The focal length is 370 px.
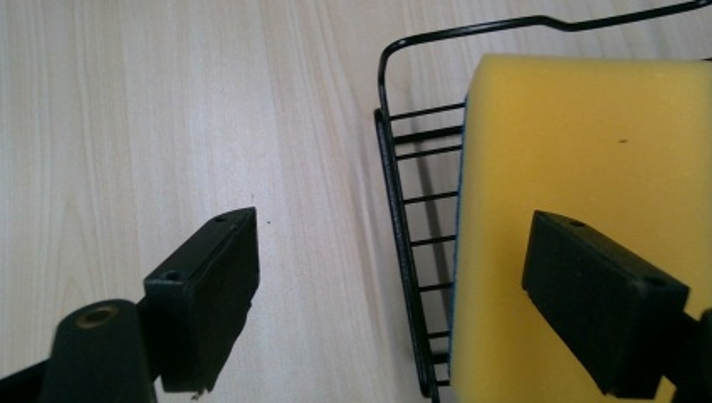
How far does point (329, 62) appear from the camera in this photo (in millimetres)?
195

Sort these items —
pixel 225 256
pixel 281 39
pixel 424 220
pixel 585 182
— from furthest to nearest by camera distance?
pixel 281 39, pixel 424 220, pixel 585 182, pixel 225 256

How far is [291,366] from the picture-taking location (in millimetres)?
175

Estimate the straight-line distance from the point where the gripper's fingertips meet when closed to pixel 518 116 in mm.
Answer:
53

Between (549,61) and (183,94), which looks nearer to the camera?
(549,61)

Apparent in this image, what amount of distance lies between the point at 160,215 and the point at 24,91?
115 millimetres

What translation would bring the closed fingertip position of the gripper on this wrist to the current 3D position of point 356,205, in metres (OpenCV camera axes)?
(-0.008, -0.004, 0.070)

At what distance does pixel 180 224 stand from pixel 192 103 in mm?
66

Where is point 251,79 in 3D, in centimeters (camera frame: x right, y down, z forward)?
(-5.7, -6.6, 19.8)

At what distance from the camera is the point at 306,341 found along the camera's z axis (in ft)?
0.577

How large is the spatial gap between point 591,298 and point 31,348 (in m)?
0.251

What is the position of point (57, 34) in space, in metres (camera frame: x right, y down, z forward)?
(-0.175, -0.098, 0.214)

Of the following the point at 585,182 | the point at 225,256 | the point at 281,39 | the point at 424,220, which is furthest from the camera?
the point at 281,39

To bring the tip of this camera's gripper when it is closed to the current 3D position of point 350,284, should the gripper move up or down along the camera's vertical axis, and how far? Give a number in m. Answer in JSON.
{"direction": "down", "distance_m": 0.034}

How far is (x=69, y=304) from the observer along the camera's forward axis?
0.190m

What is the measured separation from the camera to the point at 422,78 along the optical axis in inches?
7.43

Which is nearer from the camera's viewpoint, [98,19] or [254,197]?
[254,197]

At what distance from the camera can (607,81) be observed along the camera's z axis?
4.42 inches

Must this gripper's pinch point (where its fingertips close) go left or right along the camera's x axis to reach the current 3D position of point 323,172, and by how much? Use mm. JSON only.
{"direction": "left", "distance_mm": 25}

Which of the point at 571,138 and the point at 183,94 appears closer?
the point at 571,138

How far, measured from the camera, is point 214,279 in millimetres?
62

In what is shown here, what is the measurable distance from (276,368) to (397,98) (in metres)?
0.147

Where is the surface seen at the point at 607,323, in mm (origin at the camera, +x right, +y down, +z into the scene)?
(44, 22, 64)

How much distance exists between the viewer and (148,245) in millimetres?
190

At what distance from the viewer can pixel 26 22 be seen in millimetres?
217

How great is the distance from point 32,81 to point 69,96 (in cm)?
2.6

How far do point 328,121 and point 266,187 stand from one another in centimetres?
4.7
